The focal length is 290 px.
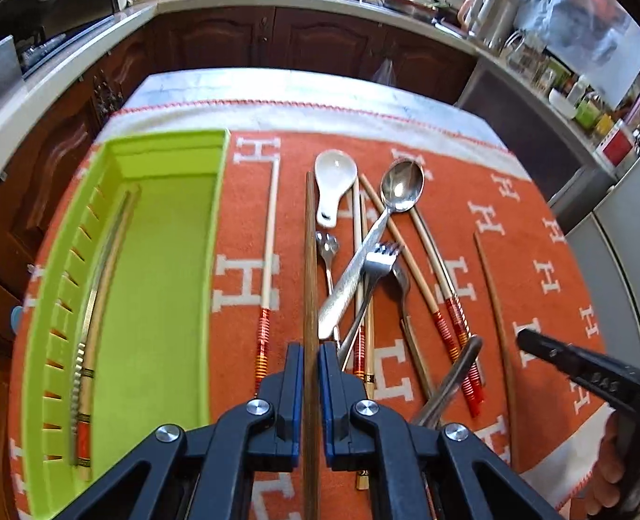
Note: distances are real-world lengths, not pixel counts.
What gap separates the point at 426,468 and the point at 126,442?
0.552 ft

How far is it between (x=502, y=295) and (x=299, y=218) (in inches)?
8.15

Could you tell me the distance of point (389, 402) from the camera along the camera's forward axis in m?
0.170

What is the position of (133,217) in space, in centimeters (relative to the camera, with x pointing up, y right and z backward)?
(3.8, -15.2, -20.1)

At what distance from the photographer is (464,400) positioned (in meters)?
0.179

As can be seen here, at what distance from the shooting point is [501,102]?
2.361 ft

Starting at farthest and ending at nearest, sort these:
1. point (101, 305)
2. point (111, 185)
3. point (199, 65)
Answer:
point (199, 65)
point (111, 185)
point (101, 305)

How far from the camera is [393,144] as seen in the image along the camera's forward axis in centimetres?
32.8

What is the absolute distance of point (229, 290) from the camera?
190mm

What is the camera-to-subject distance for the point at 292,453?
0.197 feet

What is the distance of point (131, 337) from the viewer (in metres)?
0.155

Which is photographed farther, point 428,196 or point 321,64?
point 321,64

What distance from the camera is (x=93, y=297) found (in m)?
0.158

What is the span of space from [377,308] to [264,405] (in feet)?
0.476

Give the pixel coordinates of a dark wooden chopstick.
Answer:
(311,260)

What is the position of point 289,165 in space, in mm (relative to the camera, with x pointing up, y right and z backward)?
(91, -29, -267)

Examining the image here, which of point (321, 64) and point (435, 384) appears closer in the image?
point (435, 384)

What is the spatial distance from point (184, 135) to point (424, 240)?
0.745 feet
